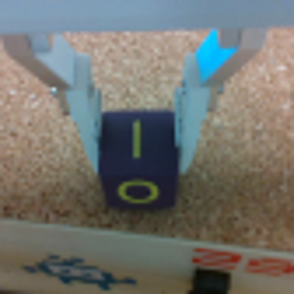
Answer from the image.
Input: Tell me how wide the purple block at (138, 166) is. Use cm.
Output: 3.6cm
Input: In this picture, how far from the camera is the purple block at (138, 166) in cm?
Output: 17.2cm
